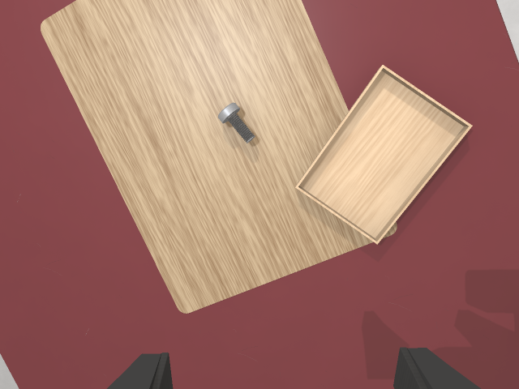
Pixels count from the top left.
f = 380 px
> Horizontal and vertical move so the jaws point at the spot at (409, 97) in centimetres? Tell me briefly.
Go 14.2 cm right and 4.9 cm up.
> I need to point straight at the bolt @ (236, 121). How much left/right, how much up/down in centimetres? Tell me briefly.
Correction is 2.3 cm left and 2.5 cm up.
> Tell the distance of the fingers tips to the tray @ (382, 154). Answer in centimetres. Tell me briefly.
I estimate 29.1 cm.
